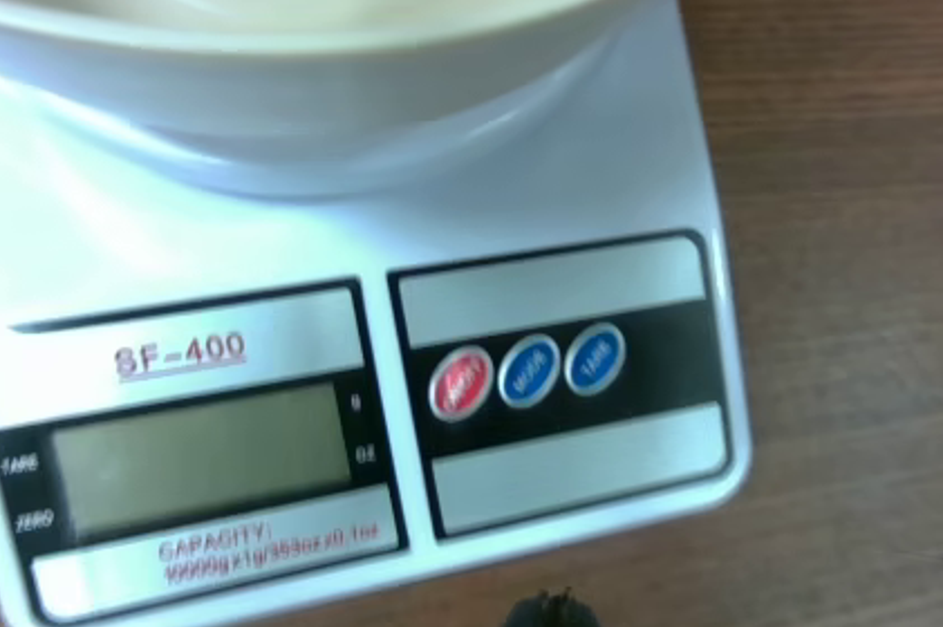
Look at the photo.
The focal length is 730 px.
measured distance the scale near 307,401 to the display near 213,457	0.8 inches
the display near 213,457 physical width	0.8 inches
